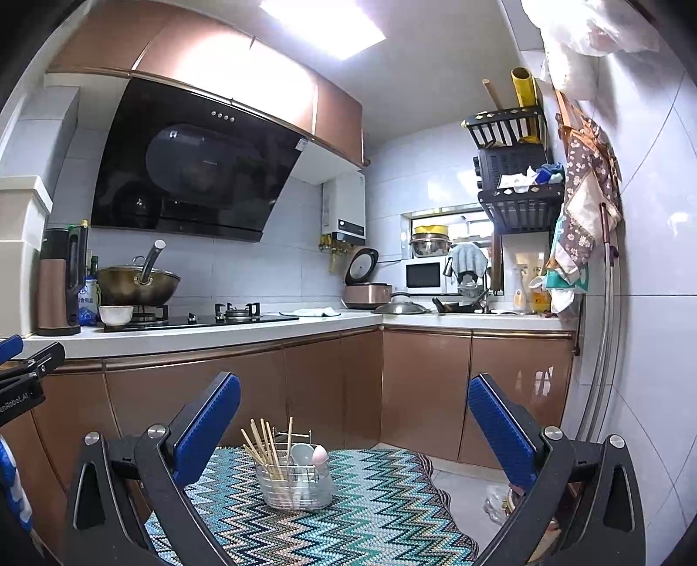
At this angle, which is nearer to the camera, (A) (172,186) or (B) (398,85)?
(A) (172,186)

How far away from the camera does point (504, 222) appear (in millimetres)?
1216

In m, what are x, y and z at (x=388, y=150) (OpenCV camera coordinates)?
(0.274, -1.186, 1.940)

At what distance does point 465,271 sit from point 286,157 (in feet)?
3.581

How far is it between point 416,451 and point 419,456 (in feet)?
2.275

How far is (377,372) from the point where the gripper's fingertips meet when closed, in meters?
1.222

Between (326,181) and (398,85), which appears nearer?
(398,85)

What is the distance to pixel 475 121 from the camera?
957 millimetres

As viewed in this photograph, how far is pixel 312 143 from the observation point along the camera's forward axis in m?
1.168

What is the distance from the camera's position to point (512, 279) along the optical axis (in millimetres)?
1420

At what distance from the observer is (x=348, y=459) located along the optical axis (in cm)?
61.4

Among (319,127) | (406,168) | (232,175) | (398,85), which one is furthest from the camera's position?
(406,168)

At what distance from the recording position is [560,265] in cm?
64.7

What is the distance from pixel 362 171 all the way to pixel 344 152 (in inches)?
30.79

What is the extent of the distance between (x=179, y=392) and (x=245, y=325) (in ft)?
1.006

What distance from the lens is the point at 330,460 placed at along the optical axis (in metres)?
0.607

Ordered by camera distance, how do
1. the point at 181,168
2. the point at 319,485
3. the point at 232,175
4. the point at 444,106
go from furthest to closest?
the point at 444,106, the point at 232,175, the point at 181,168, the point at 319,485

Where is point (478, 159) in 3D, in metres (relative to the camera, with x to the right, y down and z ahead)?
(0.611, -0.682, 1.104)

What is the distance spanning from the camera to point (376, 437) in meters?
1.301

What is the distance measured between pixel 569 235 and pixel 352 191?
150.0 centimetres

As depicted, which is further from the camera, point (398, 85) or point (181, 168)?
point (398, 85)

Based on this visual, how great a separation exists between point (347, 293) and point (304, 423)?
1.034m

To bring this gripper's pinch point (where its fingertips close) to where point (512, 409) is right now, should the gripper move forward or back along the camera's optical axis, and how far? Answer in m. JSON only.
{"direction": "back", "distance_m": 0.042}

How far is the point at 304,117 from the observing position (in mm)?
1089

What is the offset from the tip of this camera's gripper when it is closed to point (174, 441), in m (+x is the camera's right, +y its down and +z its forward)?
(-0.061, 0.012, -0.064)

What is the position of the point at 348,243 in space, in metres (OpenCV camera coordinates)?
(-0.040, -0.366, 1.827)

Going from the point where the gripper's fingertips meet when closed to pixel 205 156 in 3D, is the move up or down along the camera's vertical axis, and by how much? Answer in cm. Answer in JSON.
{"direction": "up", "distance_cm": 57.5}
